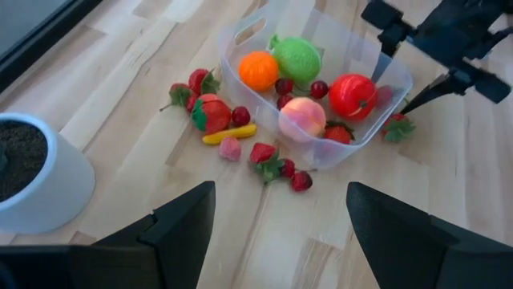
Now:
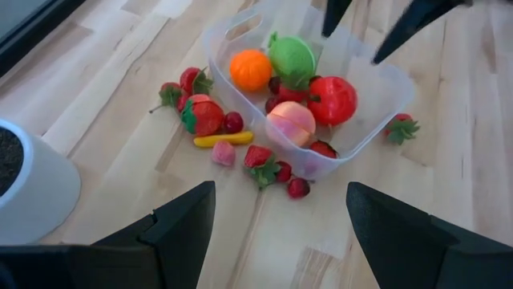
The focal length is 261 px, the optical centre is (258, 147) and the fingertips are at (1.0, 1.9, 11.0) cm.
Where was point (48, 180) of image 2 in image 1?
[68, 172]
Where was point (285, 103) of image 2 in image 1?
[298, 99]
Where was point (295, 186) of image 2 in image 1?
[298, 180]
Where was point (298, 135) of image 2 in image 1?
[311, 127]
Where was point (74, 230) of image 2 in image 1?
[89, 222]
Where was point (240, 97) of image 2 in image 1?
[252, 96]
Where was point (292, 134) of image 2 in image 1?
[305, 126]
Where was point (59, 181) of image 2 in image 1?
[77, 174]
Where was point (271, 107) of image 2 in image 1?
[283, 103]
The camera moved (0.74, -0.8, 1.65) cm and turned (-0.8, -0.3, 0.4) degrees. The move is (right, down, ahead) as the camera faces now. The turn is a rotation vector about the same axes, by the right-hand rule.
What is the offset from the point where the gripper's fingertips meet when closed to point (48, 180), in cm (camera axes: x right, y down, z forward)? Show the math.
In image 1: (68, 172)
Lens distortion: small
With the camera's turn undone = (68, 172) rotated by (0.8, 0.3, -0.4) degrees = (70, 170)
Disparity in x = 70 - 48 = 22 px
Pixels from centre = 70 - 258 = -188 px
Depth = (focal length * move right - pixels from centre * move ahead) / disparity = (261 * 0.74 - (-188) * 1.65) / 22 = (193.14 - (-310.2)) / 22 = 503.34 / 22 = 22.9 cm
Right of the camera: about -18.8 cm
Down from the camera: about 3.0 cm
Offset = (right, down, depth) - fingertips = (-18.8, 3.0, 22.9) - (1.0, 1.9, 11.0) = (-19.8, 1.1, 11.9) cm
If I closed now, would that point be between the fingertips? no
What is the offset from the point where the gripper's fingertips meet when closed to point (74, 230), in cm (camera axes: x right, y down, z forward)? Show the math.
In image 1: (89, 222)
Lens distortion: small
With the camera's turn undone = (89, 222) rotated by (0.8, 0.3, -0.4) degrees = (92, 219)
Disparity in x = 92 - 74 = 18 px
Pixels from centre = 92 - 258 = -166 px
Depth = (focal length * move right - pixels from centre * move ahead) / disparity = (261 * 0.74 - (-166) * 1.65) / 18 = (193.14 - (-273.9)) / 18 = 467.04 / 18 = 25.9 cm
Right of the camera: about -18.5 cm
Down from the camera: about 8.4 cm
Offset = (right, down, depth) - fingertips = (-18.5, 8.4, 25.9) - (1.0, 1.9, 11.0) = (-19.5, 6.5, 14.9) cm
If I closed now, would that point be between the fingertips? no
